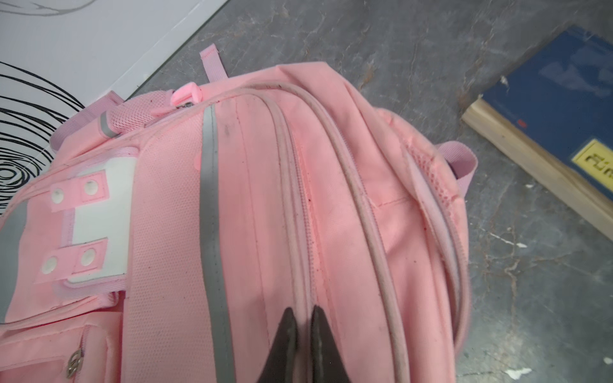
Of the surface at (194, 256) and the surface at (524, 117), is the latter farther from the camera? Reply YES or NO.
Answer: YES
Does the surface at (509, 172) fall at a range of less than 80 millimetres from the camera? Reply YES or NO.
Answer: NO
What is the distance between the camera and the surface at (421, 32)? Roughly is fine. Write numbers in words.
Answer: Two hundred forty-six millimetres
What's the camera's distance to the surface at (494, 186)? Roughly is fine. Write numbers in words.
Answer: One hundred eighty-six millimetres
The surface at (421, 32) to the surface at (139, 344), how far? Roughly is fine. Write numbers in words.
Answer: Three hundred seventy millimetres
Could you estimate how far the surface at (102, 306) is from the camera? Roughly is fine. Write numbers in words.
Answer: One hundred sixty-five millimetres
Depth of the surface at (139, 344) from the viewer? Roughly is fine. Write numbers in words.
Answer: One hundred thirty-one millimetres
